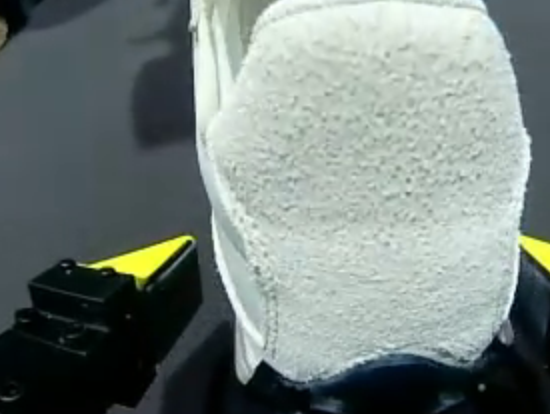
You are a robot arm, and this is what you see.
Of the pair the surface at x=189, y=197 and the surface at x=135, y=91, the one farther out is the surface at x=135, y=91.
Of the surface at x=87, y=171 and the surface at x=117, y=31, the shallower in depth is the surface at x=87, y=171.
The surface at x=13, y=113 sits 289 mm from the camera.
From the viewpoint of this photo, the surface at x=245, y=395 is 142 mm away.
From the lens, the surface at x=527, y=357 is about 125 mm away.
